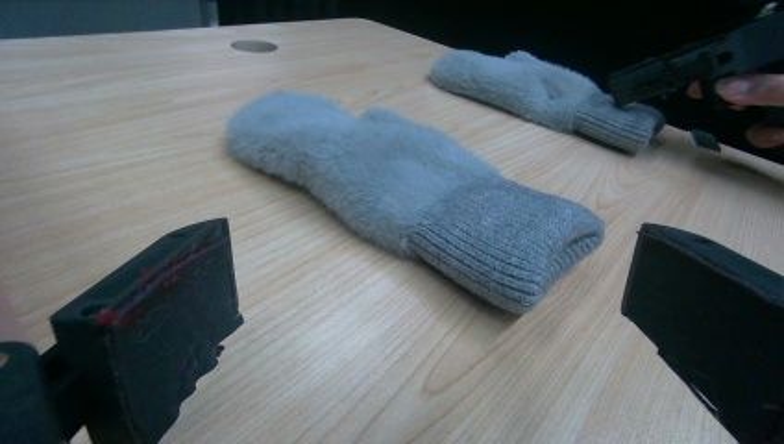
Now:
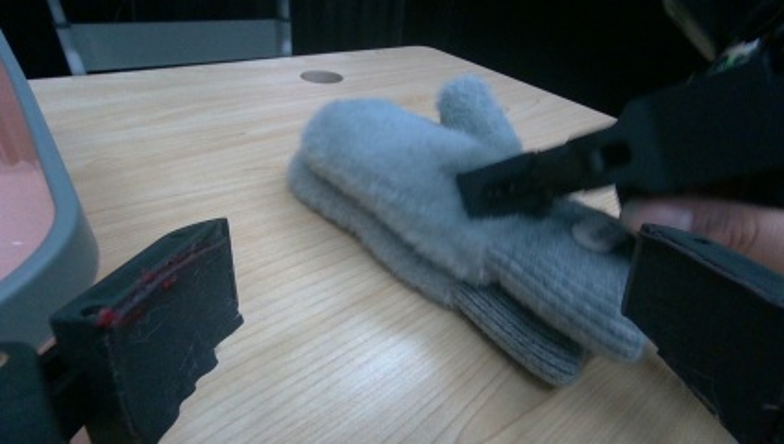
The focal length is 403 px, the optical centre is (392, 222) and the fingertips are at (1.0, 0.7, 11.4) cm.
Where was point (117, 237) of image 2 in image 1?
[22, 211]
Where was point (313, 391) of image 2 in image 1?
[267, 351]
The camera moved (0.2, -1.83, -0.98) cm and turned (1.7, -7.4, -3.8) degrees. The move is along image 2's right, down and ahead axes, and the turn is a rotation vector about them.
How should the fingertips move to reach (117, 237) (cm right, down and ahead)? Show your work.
Match in image 1: (22, 211)
Lens distortion: small
Corrected for the turn = (22, 211) rotated by (-1.7, 7.4, 3.8) degrees = (109, 203)
Disparity in y = 203 - 237 = -34 px
Pixels from centre = 203 - 222 = -19 px
Depth = (focal length * move down - pixels from centre * move ahead) / disparity = (403 * (-1.83) - (-19) * (-0.98)) / (-34) = (-737.49 - 18.62) / (-34) = -756.11 / (-34) = 22.2 cm
Right of the camera ~ -15.3 cm
Down from the camera ~ 0.8 cm
Offset = (right, down, depth) - fingertips = (-15.3, 0.8, 22.2) - (1.0, 0.7, 11.4) = (-16.3, 0.1, 10.8) cm
Between the fingers? no
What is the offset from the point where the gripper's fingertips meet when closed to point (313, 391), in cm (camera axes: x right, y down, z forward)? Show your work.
Match in image 1: (267, 351)
Lens distortion: small
Corrected for the turn = (267, 351) rotated by (-1.7, 7.4, 3.8) degrees = (313, 353)
Disparity in y = 353 - 391 = -38 px
Pixels from centre = 353 - 222 = 131 px
Depth = (focal length * move down - pixels from centre * move ahead) / disparity = (403 * (-1.83) - 131 * (-0.98)) / (-38) = (-737.49 - (-128.38)) / (-38) = -609.11 / (-38) = 16.0 cm
Right of the camera = (x - centre x) * depth / focal length = (313 - 392) * 16.0 / 403 = -3.1 cm
Down from the camera = (y - centre y) * depth / focal length = (391 - 222) * 16.0 / 403 = 6.7 cm
Offset = (right, down, depth) - fingertips = (-3.1, 6.7, 16.0) - (1.0, 0.7, 11.4) = (-4.1, 6.0, 4.6) cm
Between the fingers? no
